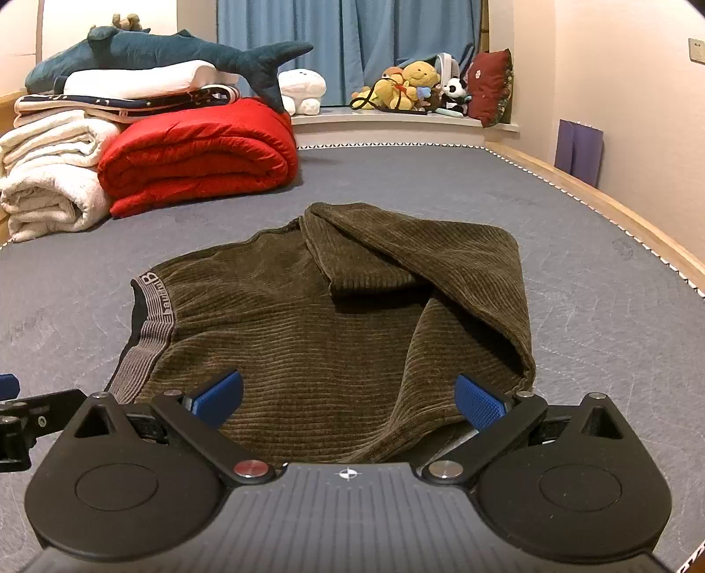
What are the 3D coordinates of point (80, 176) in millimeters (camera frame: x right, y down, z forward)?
(-800, -359, 675)

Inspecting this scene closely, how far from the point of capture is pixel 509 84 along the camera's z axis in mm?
1084

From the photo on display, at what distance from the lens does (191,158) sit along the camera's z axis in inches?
28.69

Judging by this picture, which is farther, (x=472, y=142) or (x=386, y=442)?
(x=472, y=142)

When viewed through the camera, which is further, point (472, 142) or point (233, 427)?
point (472, 142)

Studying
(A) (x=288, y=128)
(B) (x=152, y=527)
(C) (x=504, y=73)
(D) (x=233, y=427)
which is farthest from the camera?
(C) (x=504, y=73)

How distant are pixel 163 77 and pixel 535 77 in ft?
4.810

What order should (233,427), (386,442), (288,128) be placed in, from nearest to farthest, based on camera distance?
(386,442) → (233,427) → (288,128)

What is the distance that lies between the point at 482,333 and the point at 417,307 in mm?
89

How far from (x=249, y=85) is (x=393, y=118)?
629mm

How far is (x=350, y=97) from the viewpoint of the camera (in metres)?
1.626

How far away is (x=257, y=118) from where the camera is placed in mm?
765

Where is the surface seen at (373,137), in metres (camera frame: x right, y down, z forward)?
(0.087, -0.668, 1.258)

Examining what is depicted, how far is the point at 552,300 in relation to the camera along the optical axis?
16.12 inches

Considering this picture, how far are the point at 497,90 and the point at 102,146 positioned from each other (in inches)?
58.46

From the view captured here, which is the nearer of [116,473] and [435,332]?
[116,473]

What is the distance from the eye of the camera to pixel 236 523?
4.2cm

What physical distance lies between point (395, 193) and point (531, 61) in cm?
108.4

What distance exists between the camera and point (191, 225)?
2.251 ft

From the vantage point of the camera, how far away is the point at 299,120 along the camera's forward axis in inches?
46.46

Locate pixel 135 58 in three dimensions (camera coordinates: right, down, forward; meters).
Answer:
(-0.706, -0.782, 0.681)

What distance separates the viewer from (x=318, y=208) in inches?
21.91

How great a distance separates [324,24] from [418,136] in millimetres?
1006
